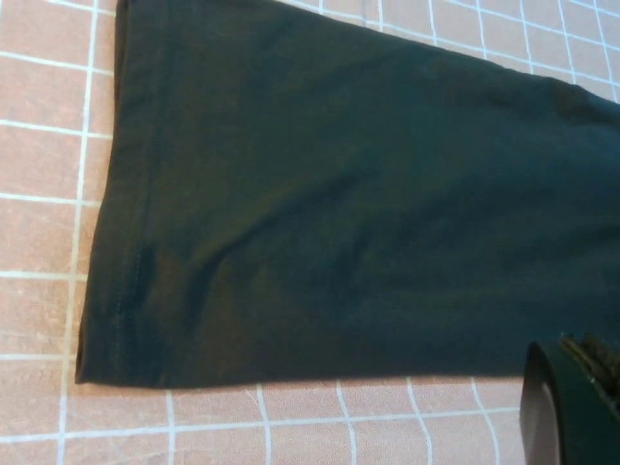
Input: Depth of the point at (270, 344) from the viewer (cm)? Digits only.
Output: 32.7
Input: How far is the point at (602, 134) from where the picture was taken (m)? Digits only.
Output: 0.475
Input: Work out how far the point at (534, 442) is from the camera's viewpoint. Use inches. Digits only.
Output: 4.1
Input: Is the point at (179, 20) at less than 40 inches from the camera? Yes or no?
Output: Yes.
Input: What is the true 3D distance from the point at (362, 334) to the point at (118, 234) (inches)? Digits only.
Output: 5.8
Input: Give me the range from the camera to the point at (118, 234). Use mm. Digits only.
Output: 318
